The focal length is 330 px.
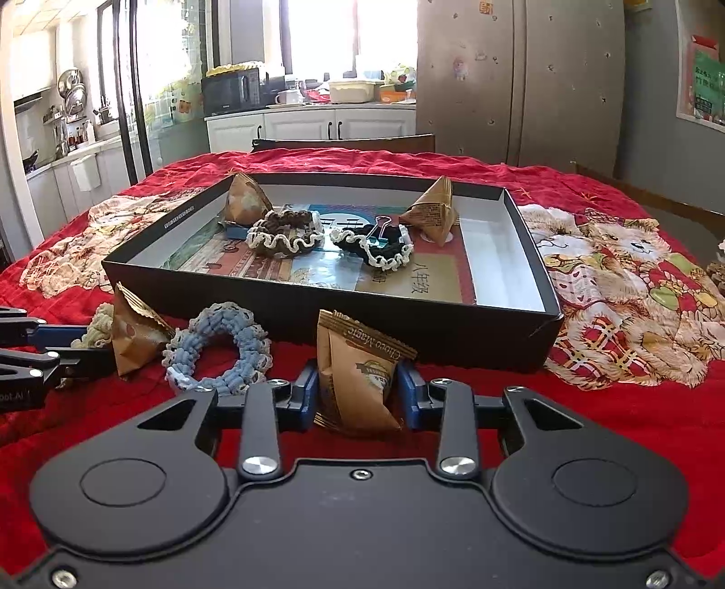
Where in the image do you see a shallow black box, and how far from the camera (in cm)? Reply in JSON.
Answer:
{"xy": [291, 308], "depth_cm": 18.1}

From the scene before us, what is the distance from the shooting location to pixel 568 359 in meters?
0.174

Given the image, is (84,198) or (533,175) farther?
(84,198)

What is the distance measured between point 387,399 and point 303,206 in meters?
0.277

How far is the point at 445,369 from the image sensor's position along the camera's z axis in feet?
0.579

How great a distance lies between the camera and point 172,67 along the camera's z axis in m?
1.584

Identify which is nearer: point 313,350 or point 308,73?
point 313,350

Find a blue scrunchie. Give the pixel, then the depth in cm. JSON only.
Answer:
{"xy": [222, 354], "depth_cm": 18.5}

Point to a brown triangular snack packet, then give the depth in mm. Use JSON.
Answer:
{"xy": [358, 376], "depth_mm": 122}

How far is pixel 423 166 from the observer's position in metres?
0.511

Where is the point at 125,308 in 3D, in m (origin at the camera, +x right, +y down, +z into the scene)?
(-0.142, 0.014, 0.169)

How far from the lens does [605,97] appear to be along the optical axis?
96.2 cm

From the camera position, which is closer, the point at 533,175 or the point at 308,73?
the point at 533,175

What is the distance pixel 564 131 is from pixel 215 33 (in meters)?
2.315

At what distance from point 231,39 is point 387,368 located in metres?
2.668

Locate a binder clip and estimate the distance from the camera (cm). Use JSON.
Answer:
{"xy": [378, 227], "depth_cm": 28.5}

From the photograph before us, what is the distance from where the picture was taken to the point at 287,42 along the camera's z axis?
187.9cm

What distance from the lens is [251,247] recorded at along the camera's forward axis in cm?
27.2

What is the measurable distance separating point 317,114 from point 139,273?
69.47 inches

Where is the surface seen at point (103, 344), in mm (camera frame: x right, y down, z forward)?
(-166, 38, 169)

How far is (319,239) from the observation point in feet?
0.945
